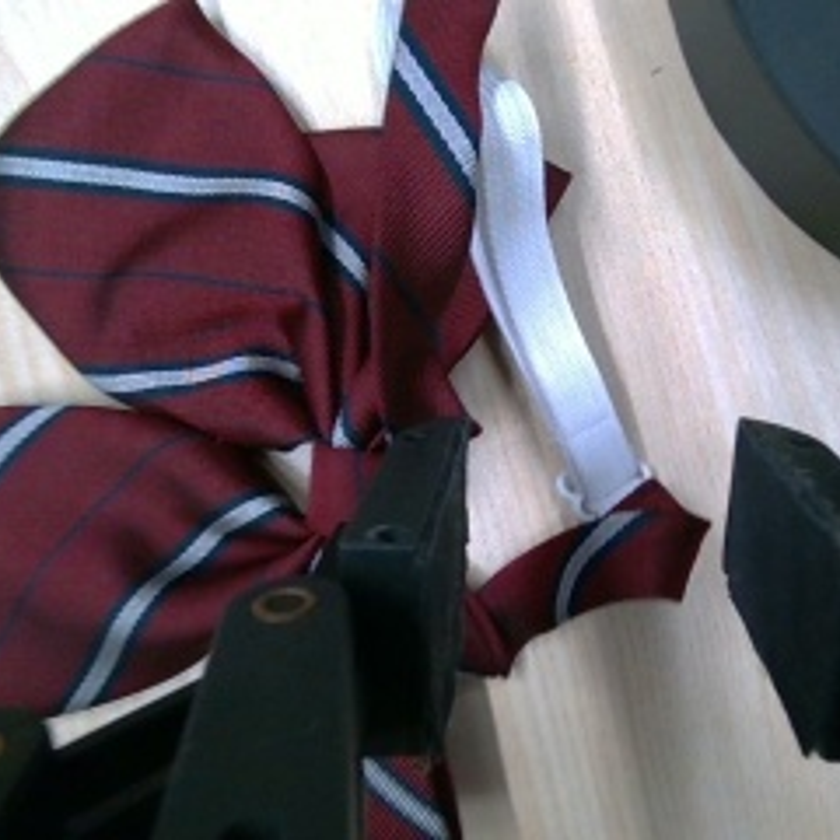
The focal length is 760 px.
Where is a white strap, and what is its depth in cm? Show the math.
Location: (603, 477)
Endpoints: (483, 123), (606, 510)
Size in pixels = √((606 − 483)² + (510 − 123)²) = 406 px
True size ≈ 6.7 cm
Depth = focal length × true size ÷ size in pixels = 760 × 6.7 ÷ 406 = 12.5 cm
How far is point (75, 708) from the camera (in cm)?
14.5
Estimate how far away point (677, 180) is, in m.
0.141
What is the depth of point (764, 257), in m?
0.141
